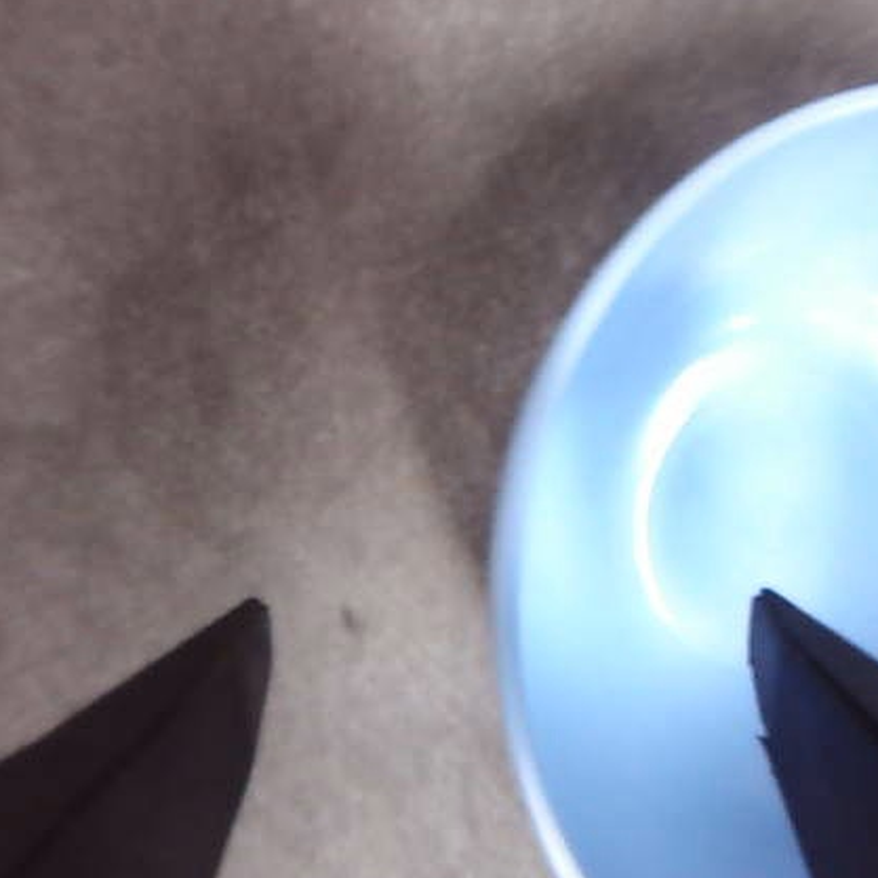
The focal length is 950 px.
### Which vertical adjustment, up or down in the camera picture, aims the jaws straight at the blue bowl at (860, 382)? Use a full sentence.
To aim directly at the blue bowl, the end effector must shift, in its own camera frame, up.

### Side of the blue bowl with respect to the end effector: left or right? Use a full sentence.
To reach the blue bowl, the hand has to go right.

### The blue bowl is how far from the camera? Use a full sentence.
Looking through the camera, the blue bowl is about 17.6 centimeters away.

